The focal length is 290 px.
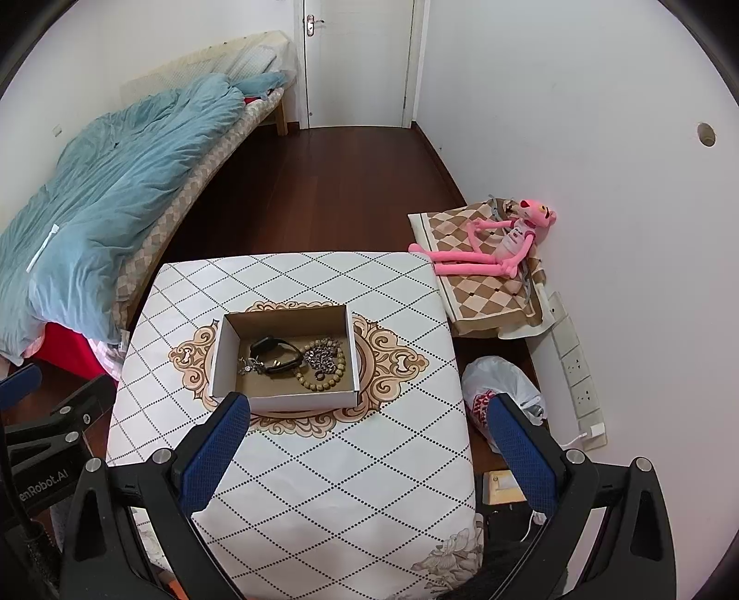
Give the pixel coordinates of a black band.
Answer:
(277, 353)

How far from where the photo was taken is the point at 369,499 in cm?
29.9

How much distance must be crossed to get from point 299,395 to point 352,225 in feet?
3.546

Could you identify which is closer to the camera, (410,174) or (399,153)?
(410,174)

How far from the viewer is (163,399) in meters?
0.349

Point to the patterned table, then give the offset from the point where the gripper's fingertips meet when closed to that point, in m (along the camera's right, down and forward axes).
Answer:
(333, 485), offset (-0.044, 0.177, 0.179)

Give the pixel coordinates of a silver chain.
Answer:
(321, 353)

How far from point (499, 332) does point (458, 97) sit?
1251 millimetres

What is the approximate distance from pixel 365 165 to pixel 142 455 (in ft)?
5.786

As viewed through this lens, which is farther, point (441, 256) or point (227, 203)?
point (227, 203)

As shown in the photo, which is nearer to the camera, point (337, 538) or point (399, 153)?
point (337, 538)

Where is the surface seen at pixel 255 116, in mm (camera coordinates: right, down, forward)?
(-592, -1048, 1153)

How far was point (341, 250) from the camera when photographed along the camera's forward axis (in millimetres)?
1168

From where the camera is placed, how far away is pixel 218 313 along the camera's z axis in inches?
17.41

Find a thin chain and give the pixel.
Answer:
(247, 365)

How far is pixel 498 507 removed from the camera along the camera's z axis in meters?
0.571

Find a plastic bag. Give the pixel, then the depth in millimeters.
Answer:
[499,373], 741 millimeters

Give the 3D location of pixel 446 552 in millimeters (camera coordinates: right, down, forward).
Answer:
(99, 299, 254)

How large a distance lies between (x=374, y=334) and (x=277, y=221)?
1059 mm

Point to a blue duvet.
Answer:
(111,185)

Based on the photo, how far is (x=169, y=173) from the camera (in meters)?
0.598

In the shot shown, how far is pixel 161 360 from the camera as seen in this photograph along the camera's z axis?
1.259ft

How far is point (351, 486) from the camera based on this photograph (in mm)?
308
